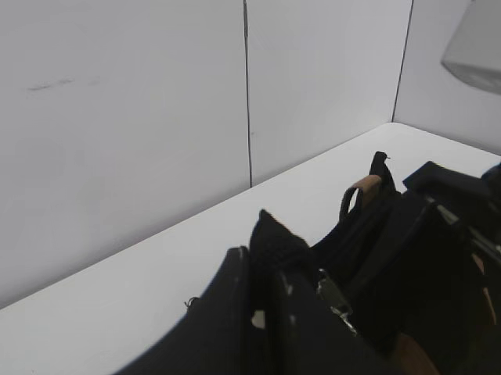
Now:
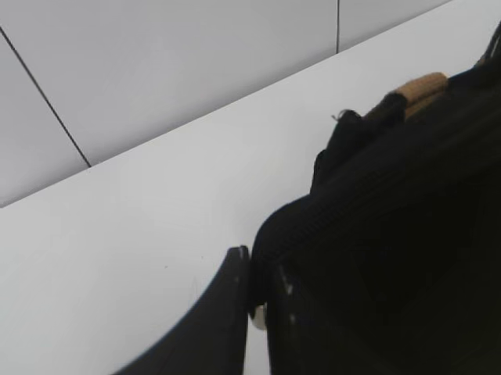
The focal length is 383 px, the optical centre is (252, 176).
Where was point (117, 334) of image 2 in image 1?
out of view
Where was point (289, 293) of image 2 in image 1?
on the gripper
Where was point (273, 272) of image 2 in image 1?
on the gripper
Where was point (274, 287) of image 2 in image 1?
on the gripper
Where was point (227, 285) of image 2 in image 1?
on the gripper
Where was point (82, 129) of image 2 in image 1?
out of view
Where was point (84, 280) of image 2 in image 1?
out of view
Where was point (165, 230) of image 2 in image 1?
out of view
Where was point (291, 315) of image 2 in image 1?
on the gripper
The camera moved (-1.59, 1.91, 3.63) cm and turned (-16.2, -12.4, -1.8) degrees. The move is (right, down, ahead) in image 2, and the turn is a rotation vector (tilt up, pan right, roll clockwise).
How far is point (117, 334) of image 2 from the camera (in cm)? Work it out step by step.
In image 1: out of view, so can't triangulate
Estimated depth ≈ 32.4 cm
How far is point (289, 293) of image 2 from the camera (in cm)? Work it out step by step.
In image 1: it moves with the camera, so can't triangulate
Estimated depth ≈ 8.9 cm
